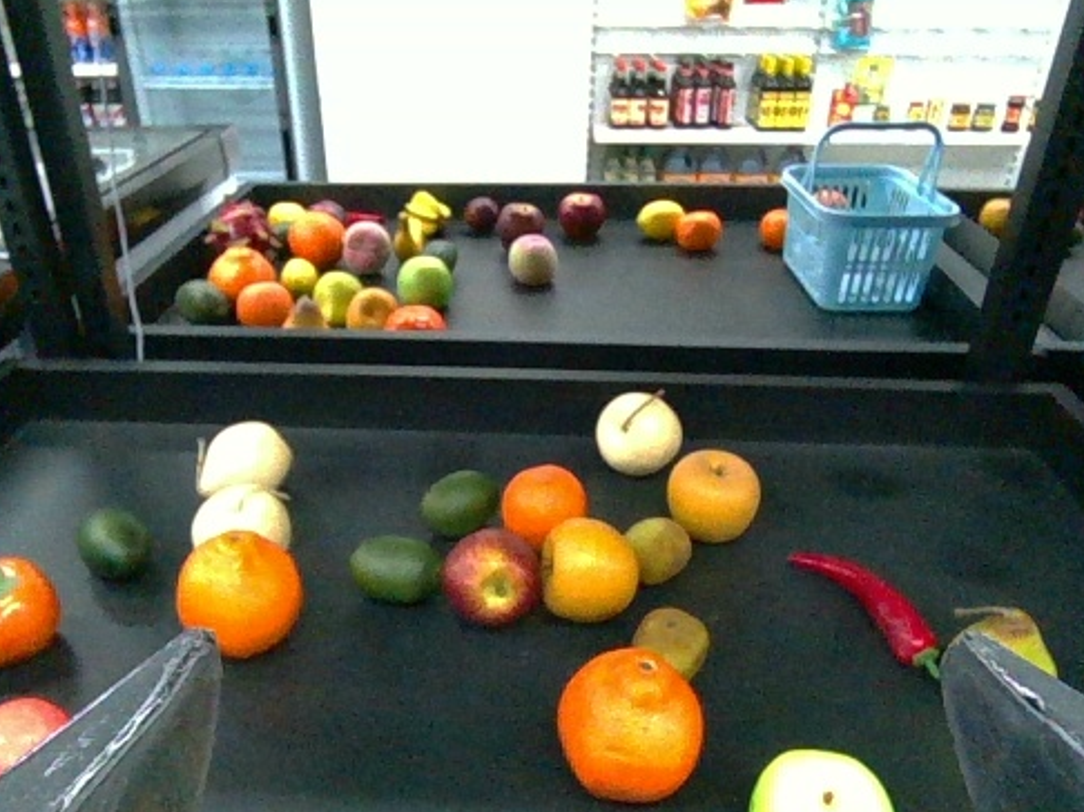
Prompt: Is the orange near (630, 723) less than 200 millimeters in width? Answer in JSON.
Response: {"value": true}

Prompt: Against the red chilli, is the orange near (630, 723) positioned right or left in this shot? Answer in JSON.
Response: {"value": "left"}

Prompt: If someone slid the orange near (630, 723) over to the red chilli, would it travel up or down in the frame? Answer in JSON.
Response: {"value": "up"}

